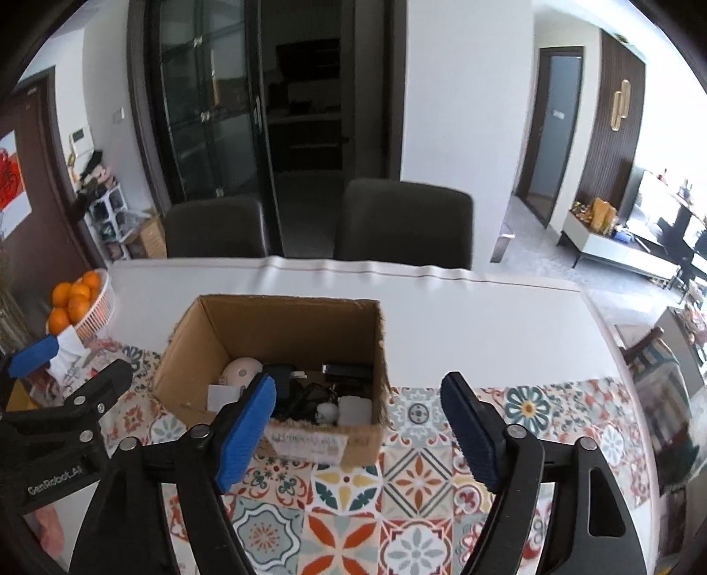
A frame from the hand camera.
Question: Find the open cardboard box. Give the pixel, then the depth in inches.
Answer: (283, 327), 13.1 in

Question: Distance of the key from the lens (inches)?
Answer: Key not visible.

